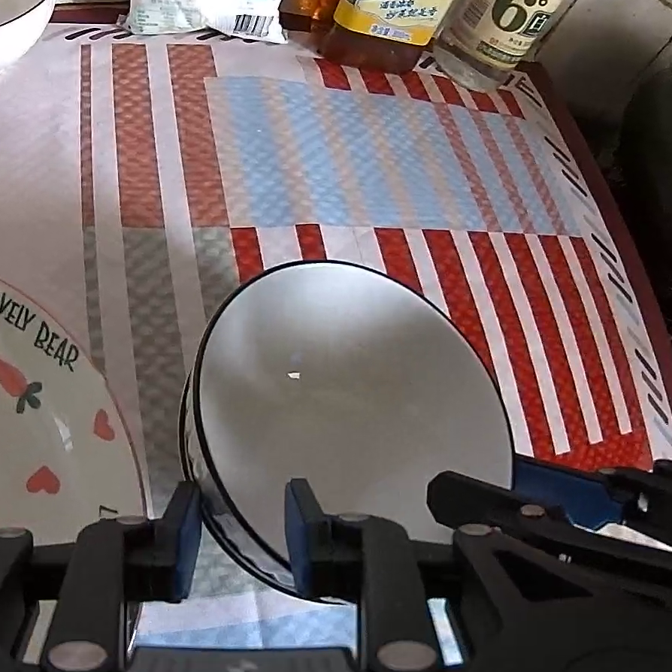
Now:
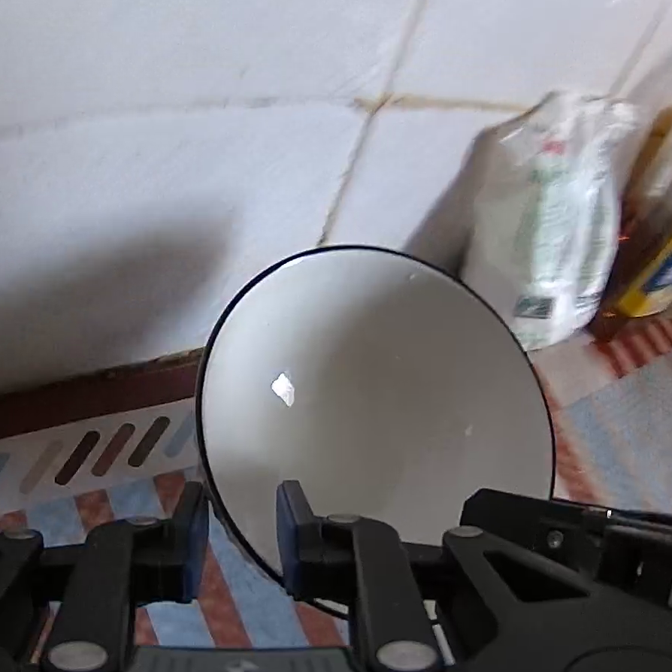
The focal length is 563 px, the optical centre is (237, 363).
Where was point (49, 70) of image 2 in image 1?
out of view
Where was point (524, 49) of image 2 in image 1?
out of view
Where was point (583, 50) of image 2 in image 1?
out of view
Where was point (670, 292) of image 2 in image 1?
[398, 10]
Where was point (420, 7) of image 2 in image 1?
out of view
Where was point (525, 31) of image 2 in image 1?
out of view
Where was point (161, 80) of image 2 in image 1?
out of view
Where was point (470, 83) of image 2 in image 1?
out of view
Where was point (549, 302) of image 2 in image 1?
out of view
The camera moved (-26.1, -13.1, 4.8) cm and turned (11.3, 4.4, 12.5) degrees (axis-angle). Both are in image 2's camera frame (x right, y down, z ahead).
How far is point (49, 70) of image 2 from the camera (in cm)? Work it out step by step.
Same point in image 1: out of view, so can't triangulate
Depth by eye ~ 12.8 cm
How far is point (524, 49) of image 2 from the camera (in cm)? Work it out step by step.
Same point in image 1: out of view, so can't triangulate
Depth by eye ~ 17.7 cm
